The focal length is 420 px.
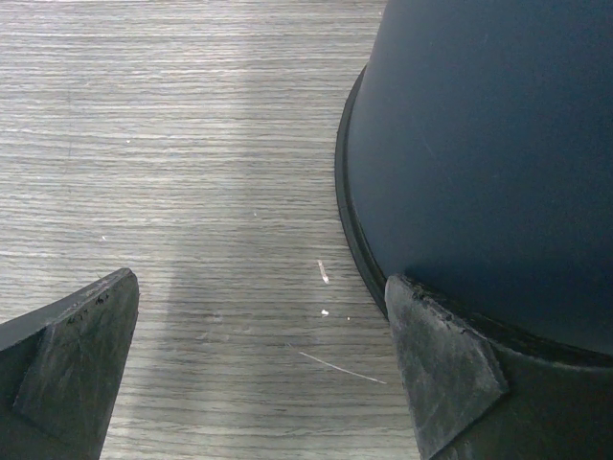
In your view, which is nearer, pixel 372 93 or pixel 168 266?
pixel 372 93

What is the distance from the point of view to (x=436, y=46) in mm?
101

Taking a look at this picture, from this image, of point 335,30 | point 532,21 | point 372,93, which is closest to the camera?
point 532,21

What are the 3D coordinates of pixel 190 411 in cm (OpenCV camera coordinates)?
(-4.7, 7.3, 16.2)

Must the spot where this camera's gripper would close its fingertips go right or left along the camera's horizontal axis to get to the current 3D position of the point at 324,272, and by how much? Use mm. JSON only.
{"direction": "right", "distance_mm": 24}

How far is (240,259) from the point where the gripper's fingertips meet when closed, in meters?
0.036

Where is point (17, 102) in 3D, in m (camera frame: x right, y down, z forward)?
(-0.148, -0.066, 0.197)

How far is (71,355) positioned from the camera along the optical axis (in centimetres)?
9.4

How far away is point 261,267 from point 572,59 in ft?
0.441

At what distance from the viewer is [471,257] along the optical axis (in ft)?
0.377

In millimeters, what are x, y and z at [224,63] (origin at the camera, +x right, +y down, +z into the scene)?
(-43, -86, 212)

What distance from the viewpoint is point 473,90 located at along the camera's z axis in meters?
0.093

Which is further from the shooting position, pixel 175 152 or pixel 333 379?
pixel 175 152

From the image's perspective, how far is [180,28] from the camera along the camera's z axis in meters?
0.217

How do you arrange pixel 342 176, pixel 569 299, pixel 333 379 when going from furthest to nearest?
pixel 342 176
pixel 333 379
pixel 569 299

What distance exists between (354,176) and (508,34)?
9.9 cm

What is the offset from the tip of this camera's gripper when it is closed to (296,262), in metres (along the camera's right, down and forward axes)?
(0.012, -0.005, 0.035)

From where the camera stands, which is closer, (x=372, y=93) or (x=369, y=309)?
(x=372, y=93)

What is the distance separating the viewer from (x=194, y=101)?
8.04 inches

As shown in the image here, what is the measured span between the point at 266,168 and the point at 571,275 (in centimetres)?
13.3

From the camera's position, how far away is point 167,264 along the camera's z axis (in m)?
0.179

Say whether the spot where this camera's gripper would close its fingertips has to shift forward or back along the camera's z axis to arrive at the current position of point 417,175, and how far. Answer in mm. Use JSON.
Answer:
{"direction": "back", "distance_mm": 26}

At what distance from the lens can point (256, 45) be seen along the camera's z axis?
217mm

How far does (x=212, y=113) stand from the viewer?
203mm

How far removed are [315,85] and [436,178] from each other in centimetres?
11.7

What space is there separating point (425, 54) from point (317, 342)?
116 mm

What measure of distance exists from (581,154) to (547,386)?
0.041 metres
